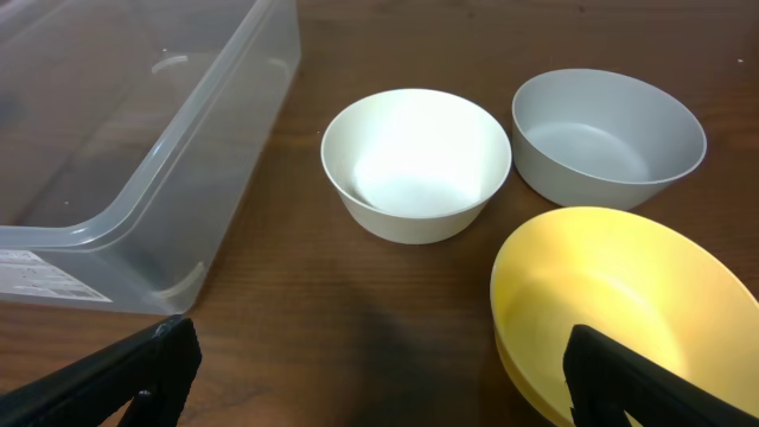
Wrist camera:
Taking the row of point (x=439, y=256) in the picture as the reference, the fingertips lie below it.
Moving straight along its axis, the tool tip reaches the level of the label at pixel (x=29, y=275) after 0.08 m.
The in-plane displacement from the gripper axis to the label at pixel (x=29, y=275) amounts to 0.17 m left and 0.04 m down.
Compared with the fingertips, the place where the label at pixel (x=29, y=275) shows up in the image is higher.
